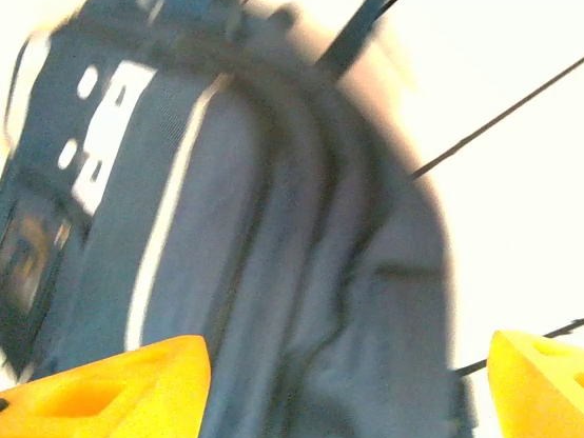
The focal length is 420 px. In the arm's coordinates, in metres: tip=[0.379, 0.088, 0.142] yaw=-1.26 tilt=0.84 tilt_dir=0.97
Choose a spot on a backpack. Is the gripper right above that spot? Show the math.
Backpack: pixel (265, 263)
Spot straight below the gripper: (499, 310)
Gap right in the image ≈ -0.086 m
Gap up in the image ≈ 0.024 m
Image right, in the arm's axes = (cos(yaw), sin(yaw)) = (cos(-1.26), sin(-1.26)) = (0.306, -0.952)
Image up, in the arm's axes = (-sin(yaw), cos(yaw)) = (0.952, 0.306)
Move = gap right × image right + gap up × image up = -0.086 × (0.306, -0.952) + 0.024 × (0.952, 0.306) = (-0.003, 0.089) m
Target = tip + move = (0.379, 0.088) + (-0.003, 0.089) = (0.376, 0.177) m
Length of the move = √((-0.003)² + 0.089²) = 0.089 m
Lined up (within 0.02 m)? 0.089 ≥ 0.02, so no
